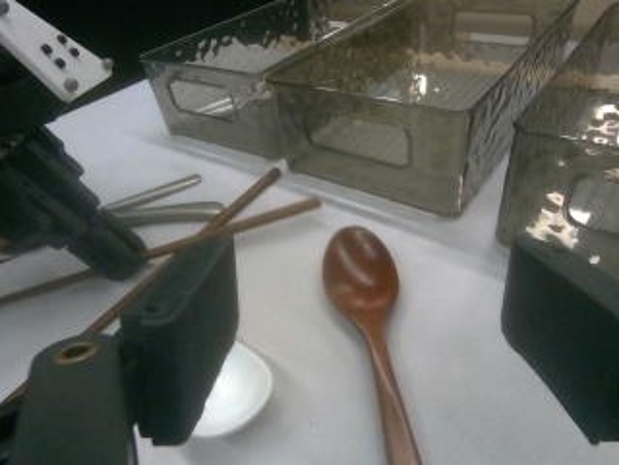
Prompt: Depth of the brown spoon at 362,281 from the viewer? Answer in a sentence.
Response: It's about 22.2 cm away.

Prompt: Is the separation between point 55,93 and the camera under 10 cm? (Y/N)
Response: N

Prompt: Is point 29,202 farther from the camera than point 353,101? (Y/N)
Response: N

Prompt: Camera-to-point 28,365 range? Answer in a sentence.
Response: It's 23.6 cm away.

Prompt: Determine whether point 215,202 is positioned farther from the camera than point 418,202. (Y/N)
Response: Y

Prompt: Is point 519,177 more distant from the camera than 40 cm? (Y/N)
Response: N

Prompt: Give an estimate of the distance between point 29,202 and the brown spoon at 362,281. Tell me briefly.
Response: ~17.2 cm

